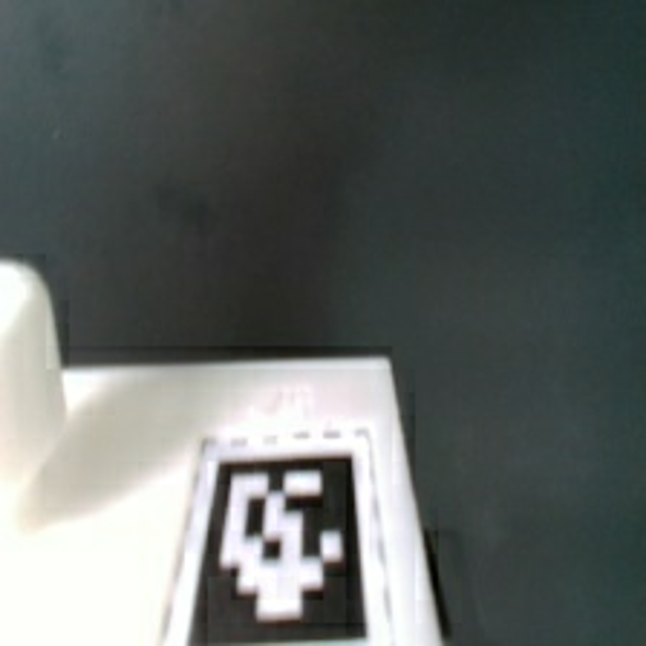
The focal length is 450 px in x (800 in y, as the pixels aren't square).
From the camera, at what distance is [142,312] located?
13.2 centimetres

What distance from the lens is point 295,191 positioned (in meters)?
0.124

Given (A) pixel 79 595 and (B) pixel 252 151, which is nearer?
(A) pixel 79 595

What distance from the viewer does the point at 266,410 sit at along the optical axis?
0.371 ft

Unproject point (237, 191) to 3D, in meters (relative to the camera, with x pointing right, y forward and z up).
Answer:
(-0.024, 0.124, 0.019)

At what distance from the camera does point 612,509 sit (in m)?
0.143

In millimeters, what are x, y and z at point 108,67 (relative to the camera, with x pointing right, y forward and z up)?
(-56, 118, 36)

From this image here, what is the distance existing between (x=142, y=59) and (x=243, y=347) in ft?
0.167

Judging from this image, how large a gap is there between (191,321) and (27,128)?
0.051 m

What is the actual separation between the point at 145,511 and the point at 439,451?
3.35 inches

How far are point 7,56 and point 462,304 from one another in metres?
0.127

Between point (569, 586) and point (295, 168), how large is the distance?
0.384ft

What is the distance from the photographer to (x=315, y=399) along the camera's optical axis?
116mm

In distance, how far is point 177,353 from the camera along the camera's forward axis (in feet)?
0.443

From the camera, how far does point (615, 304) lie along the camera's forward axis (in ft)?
0.423

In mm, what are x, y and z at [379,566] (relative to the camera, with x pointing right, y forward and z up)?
(10, 90, -28)

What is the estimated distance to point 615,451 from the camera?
5.47 inches

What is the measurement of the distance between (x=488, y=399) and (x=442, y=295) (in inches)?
0.95

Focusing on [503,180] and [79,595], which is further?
[503,180]

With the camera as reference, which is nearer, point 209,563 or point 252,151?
point 209,563

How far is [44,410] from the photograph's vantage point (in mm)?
98
